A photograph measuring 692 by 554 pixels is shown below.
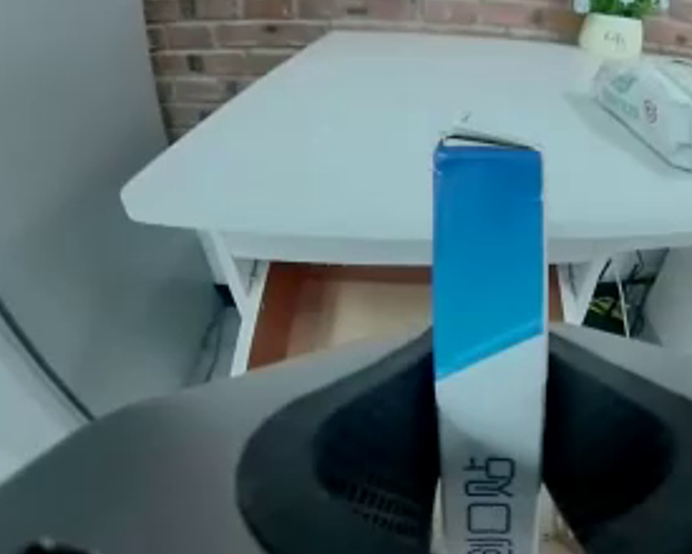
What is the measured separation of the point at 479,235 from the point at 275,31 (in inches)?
29.63

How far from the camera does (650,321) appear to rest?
89.2 cm

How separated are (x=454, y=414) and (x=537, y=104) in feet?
1.109

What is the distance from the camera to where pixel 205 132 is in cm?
30.1

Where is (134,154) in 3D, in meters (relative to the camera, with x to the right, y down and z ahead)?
(-0.413, -0.203, 0.705)

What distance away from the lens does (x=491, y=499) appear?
10.4 centimetres

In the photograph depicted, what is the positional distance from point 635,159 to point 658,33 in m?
0.635

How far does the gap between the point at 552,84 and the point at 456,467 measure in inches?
17.15

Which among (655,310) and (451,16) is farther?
(655,310)

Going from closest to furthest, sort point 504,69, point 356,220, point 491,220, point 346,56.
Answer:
point 491,220 < point 356,220 < point 504,69 < point 346,56

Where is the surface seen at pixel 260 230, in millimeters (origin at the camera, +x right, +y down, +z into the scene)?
(-48, -25, 223)

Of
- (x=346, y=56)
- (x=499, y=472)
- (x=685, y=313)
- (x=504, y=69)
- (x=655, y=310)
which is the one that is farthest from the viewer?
(x=655, y=310)

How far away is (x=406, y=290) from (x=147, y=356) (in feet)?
2.039

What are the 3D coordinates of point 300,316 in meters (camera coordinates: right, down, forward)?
(-0.050, 0.044, 0.455)

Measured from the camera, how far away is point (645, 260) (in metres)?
0.832

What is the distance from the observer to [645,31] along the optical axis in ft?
1.628

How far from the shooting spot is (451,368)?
3.64 inches

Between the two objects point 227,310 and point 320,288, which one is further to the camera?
point 227,310

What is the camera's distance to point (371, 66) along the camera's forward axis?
0.433 metres

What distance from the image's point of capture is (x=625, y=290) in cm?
92.1

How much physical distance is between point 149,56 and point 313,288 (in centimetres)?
59.0

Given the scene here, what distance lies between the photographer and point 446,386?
3.74 inches

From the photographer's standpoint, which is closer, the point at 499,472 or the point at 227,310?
the point at 499,472
